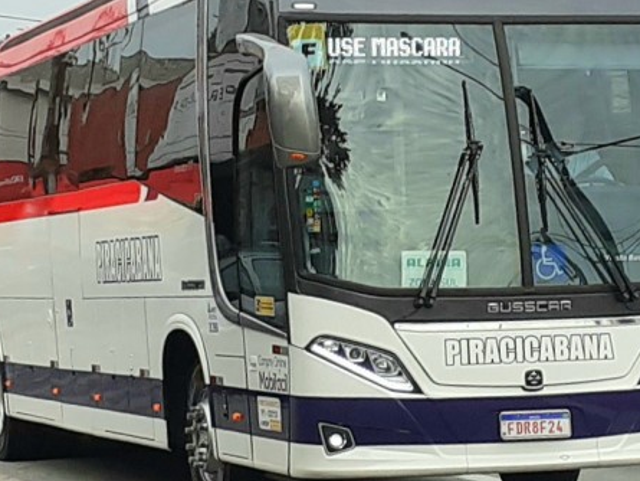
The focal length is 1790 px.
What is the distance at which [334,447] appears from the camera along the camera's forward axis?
9696 mm

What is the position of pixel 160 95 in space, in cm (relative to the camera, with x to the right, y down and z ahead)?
(-108, -98, 1209)

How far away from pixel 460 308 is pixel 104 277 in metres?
4.28

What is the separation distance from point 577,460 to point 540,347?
25.5 inches

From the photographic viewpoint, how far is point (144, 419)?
12472 millimetres

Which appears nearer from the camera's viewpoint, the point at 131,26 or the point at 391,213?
the point at 391,213

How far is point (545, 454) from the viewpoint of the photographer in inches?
385

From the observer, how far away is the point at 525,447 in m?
9.76

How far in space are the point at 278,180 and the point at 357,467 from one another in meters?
1.64

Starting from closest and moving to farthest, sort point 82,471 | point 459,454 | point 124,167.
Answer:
1. point 459,454
2. point 124,167
3. point 82,471

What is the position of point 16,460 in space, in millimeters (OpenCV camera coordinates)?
(-2754, 1990, 16319)

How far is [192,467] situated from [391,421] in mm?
2389

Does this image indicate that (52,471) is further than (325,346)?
Yes

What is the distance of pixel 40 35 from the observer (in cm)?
1562

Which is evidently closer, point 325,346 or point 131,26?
point 325,346

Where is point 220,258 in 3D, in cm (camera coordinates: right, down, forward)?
(-60, 11, 1087)

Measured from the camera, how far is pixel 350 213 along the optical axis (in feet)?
32.2

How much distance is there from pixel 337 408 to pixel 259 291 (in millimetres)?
980

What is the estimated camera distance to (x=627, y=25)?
10.5 m

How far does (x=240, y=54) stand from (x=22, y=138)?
5.35 metres

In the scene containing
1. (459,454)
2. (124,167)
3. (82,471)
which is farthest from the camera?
(82,471)

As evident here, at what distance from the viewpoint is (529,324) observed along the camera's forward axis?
9.80 meters

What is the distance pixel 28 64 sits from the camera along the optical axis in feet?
51.1
